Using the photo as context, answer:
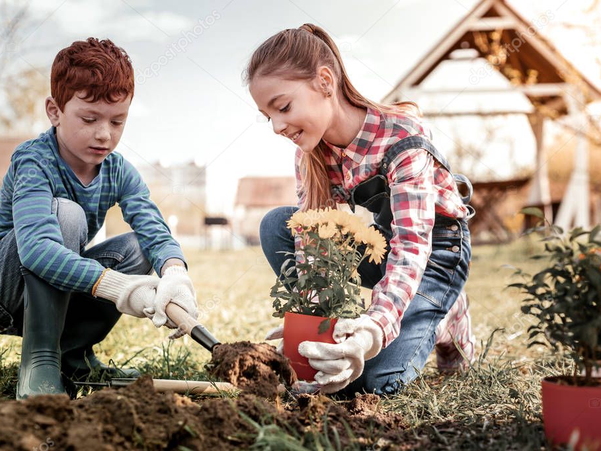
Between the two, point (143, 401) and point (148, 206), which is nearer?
point (143, 401)

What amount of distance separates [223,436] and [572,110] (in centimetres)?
810

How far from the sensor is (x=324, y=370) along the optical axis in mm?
1599

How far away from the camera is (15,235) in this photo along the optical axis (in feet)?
6.15

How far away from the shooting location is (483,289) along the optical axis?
5.23 m

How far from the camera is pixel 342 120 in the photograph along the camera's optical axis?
2080 mm

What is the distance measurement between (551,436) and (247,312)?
110 inches

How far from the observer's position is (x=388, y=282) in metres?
1.73

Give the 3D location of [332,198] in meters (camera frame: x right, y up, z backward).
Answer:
(0.12, 0.11, -2.25)

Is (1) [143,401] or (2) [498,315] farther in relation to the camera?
(2) [498,315]

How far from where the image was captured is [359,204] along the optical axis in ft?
7.33

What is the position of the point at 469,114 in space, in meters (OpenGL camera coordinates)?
(2.59, 1.71, -8.81)

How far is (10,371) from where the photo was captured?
6.90 feet

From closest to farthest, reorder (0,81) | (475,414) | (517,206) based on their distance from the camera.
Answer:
(475,414), (0,81), (517,206)

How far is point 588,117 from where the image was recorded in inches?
307

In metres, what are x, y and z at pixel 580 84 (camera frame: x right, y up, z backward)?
(3.75, 1.88, -7.63)

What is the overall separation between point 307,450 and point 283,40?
1.36 m

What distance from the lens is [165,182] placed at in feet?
33.7

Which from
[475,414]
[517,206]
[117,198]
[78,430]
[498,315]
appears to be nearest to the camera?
[78,430]

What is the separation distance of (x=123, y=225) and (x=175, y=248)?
9391mm

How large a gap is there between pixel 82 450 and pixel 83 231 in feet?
3.47

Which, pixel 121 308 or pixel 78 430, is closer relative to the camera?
pixel 78 430

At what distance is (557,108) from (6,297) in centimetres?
895
